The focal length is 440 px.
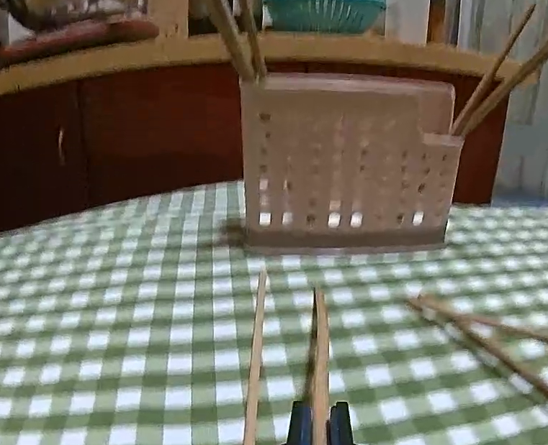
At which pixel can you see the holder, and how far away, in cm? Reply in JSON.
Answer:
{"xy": [347, 182], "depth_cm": 35.2}

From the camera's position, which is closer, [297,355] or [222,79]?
[297,355]

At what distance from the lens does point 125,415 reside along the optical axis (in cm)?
21.5

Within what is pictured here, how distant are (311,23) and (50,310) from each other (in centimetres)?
83.9

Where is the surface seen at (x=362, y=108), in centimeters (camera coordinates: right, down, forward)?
(6.5, -8.8, 32.7)

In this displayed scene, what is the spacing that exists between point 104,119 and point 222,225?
1.228ft

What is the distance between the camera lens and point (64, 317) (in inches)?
11.90

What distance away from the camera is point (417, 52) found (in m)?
0.65

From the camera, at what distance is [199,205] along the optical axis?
0.51 m

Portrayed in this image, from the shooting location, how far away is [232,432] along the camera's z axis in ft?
0.67

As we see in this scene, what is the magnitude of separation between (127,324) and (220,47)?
482 millimetres

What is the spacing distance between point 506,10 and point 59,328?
173.9cm

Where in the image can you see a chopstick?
[320,361]

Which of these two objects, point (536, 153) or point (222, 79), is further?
point (536, 153)

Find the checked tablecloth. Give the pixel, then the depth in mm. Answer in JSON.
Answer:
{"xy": [34, 419], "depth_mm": 209}

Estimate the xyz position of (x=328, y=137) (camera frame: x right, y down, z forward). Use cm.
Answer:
(4.0, -6.6, 33.7)

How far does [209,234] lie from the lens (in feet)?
1.39

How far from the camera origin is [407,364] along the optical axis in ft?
0.82

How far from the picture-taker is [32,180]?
2.300ft

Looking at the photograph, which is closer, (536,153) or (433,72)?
(433,72)
